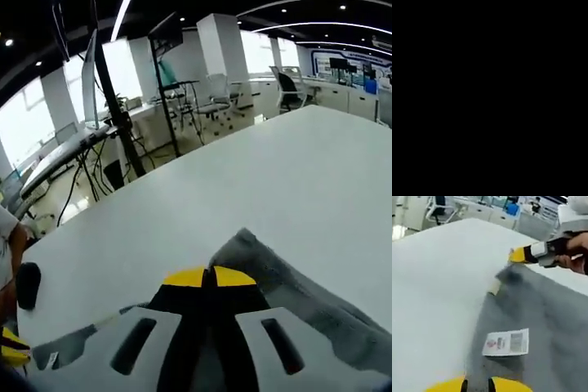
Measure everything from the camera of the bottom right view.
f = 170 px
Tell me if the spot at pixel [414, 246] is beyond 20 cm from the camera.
Yes
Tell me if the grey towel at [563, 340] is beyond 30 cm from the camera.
No
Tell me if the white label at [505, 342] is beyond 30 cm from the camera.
No
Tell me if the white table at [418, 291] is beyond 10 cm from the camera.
Yes
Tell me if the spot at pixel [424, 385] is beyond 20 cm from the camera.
No
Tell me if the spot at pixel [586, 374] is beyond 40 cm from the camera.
No
